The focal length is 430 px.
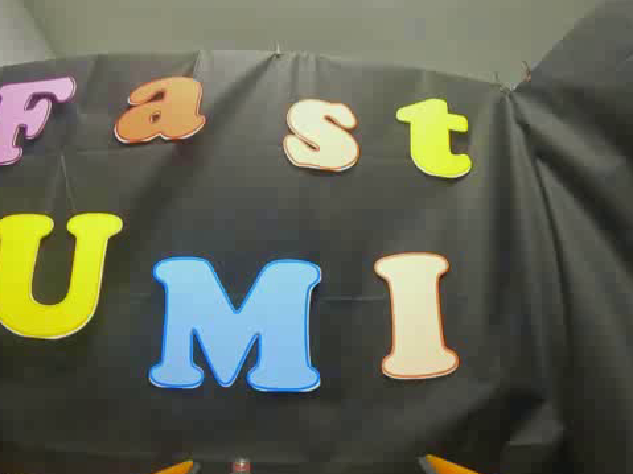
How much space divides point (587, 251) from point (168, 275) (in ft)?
2.910

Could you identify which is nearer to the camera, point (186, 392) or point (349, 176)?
point (186, 392)

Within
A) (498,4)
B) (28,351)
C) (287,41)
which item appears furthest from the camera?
(287,41)

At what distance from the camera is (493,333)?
0.839 metres

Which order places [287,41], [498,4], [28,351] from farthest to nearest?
1. [287,41]
2. [498,4]
3. [28,351]

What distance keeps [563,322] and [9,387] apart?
122.4 cm

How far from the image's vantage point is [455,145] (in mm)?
1026

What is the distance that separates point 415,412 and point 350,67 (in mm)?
1004

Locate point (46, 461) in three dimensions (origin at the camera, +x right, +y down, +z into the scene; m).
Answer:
(-0.592, 0.533, 0.666)

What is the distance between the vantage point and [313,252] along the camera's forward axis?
0.890 metres

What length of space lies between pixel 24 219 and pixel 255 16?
6.686 ft

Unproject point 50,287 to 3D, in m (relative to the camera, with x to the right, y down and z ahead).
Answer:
(-0.590, 0.108, 0.811)

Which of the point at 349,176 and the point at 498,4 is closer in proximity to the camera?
the point at 349,176

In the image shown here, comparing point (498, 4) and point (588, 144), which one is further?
point (498, 4)

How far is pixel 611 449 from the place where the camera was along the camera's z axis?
1.805ft

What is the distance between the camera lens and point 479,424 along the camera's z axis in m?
0.759

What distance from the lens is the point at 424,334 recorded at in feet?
2.732

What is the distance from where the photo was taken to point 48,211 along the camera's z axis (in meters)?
0.876

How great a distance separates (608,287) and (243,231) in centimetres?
76.8

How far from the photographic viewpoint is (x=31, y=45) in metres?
2.045

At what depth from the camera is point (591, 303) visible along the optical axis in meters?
0.717

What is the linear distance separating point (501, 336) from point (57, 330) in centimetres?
96.2

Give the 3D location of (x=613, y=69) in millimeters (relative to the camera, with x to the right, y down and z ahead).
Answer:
(676, -468, 733)
